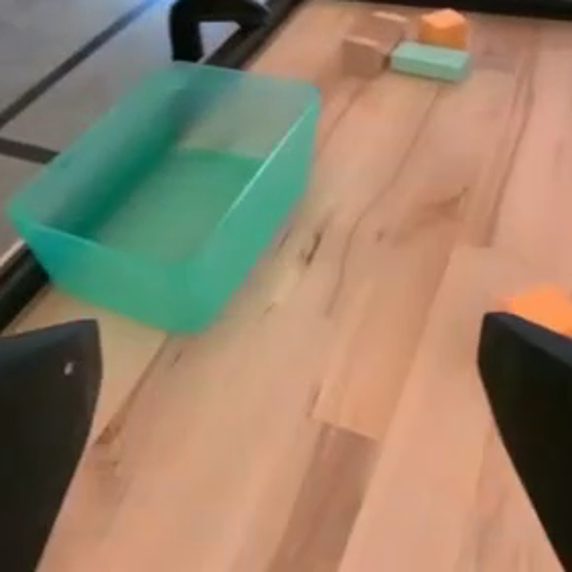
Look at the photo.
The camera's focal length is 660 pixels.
Which side edge of the image, left or right, would the orange block at (x=441, y=29) reach if pushed sideways along the longest route out?
Left.

Should a centred tool travel towards or away from the left side of the frame to grab the teal bin at (x=149, y=216)?
Towards.

